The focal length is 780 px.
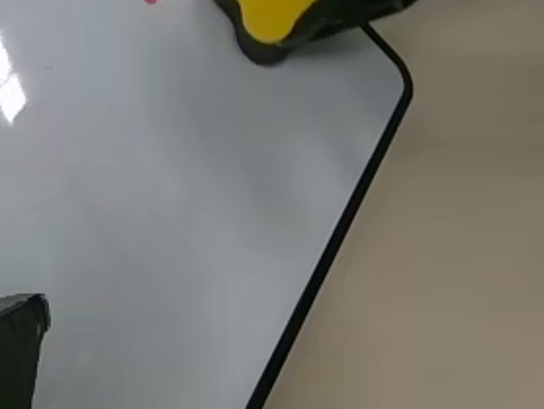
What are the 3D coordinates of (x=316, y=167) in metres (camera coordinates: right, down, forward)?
(0.014, -0.012, 0.250)

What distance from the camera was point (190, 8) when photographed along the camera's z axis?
0.246 meters

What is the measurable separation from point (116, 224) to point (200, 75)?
61 mm

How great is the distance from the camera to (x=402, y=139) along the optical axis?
0.970 feet

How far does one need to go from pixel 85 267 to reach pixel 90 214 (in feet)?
0.048

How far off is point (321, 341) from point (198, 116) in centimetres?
7.7

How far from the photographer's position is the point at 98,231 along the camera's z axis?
19.6cm

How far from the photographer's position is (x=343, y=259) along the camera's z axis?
25.5 centimetres

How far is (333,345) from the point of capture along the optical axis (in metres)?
0.233

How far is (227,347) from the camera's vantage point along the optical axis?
20.4 cm

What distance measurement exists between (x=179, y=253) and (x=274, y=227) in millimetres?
35

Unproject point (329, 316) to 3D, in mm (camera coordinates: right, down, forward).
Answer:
(18, 35, 239)

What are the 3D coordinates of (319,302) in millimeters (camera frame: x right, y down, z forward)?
(15, 31, 242)

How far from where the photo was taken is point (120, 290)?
0.193 metres

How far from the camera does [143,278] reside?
198mm

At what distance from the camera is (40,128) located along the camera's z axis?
0.198m
